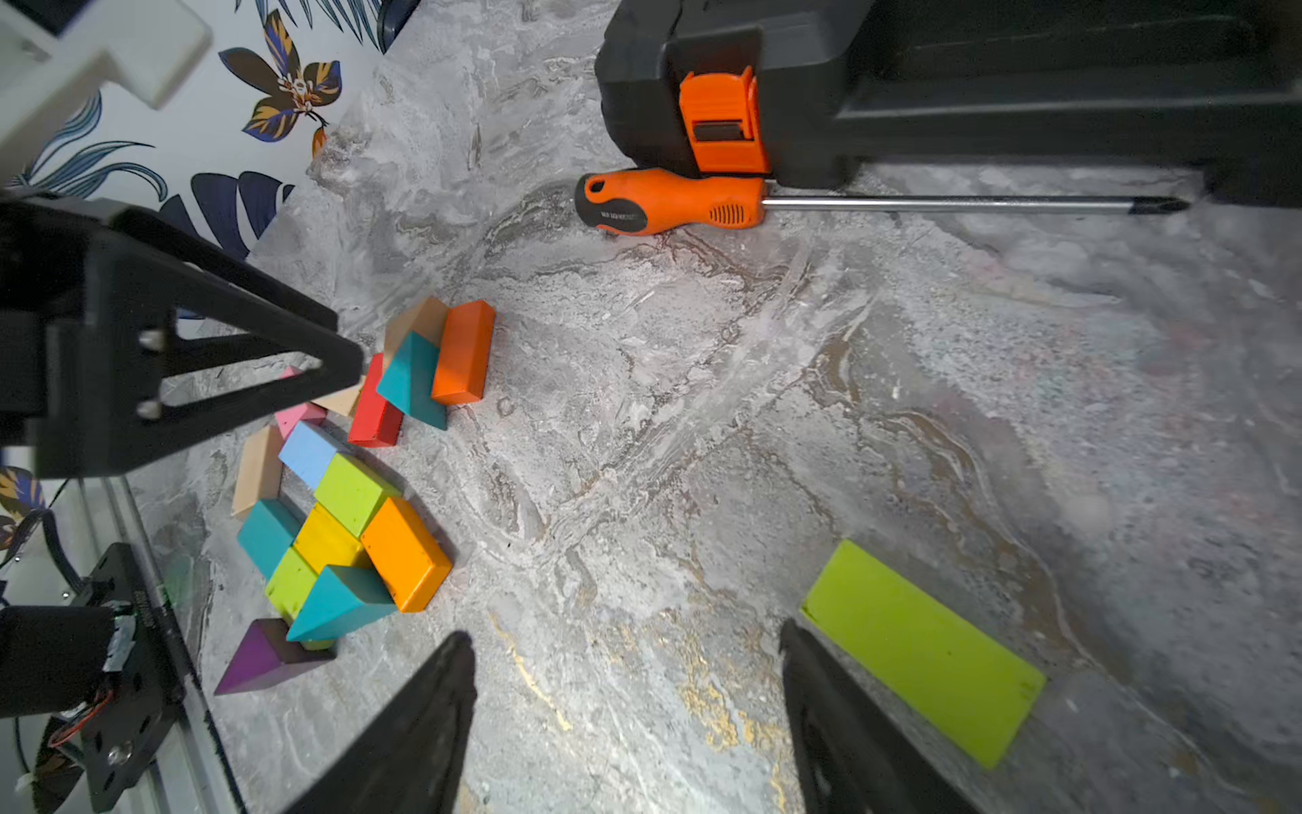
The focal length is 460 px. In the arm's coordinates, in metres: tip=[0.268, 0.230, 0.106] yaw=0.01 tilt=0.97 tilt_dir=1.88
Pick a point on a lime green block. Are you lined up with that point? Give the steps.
Lime green block: pixel (947, 668)
Going straight down, the gripper lands at: (731, 646)
Offset right in the picture ≈ 0.068 m
Offset up in the picture ≈ -0.004 m
Picture right, in the arm's axes = (cos(yaw), sin(yaw)) = (cos(0.01), sin(0.01)) = (1.000, 0.010)
Picture up, in the arm's axes = (-sin(yaw), cos(yaw)) = (-0.010, 1.000)
Move = offset right × picture right + offset up × picture up = 0.068 × (1.000, 0.010) + (-0.004) × (-0.010, 1.000) = (0.068, -0.003) m
Goal = tip + move = (0.268, 0.230) + (0.068, -0.003) = (0.336, 0.227) m
Distance to move = √(0.068² + (-0.003)²) = 0.068 m
Lined up (within 0.02 m)? 0.068 ≥ 0.02, so no
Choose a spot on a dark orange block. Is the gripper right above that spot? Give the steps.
Dark orange block: pixel (468, 329)
Going straight down, the gripper lands at: (731, 646)
Offset right in the picture ≈ -0.149 m
Offset up in the picture ≈ 0.164 m
Picture right, in the arm's axes = (cos(yaw), sin(yaw)) = (cos(0.01), sin(0.01)) = (1.000, 0.010)
Picture up, in the arm's axes = (-sin(yaw), cos(yaw)) = (-0.010, 1.000)
Move = offset right × picture right + offset up × picture up = -0.149 × (1.000, 0.010) + 0.164 × (-0.010, 1.000) = (-0.151, 0.163) m
Goal = tip + move = (0.268, 0.230) + (-0.151, 0.163) = (0.117, 0.393) m
Distance to move = √((-0.151)² + 0.163²) = 0.222 m
Lined up (within 0.02 m)? 0.222 ≥ 0.02, so no
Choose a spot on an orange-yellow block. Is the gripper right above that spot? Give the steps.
Orange-yellow block: pixel (413, 566)
Going straight down, the gripper lands at: (731, 646)
Offset right in the picture ≈ -0.162 m
Offset up in the picture ≈ 0.032 m
Picture right, in the arm's axes = (cos(yaw), sin(yaw)) = (cos(0.01), sin(0.01)) = (1.000, 0.010)
Picture up, in the arm's axes = (-sin(yaw), cos(yaw)) = (-0.010, 1.000)
Move = offset right × picture right + offset up × picture up = -0.162 × (1.000, 0.010) + 0.032 × (-0.010, 1.000) = (-0.162, 0.030) m
Goal = tip + move = (0.268, 0.230) + (-0.162, 0.030) = (0.106, 0.260) m
Distance to move = √((-0.162)² + 0.030²) = 0.165 m
Lined up (within 0.02 m)? 0.165 ≥ 0.02, so no
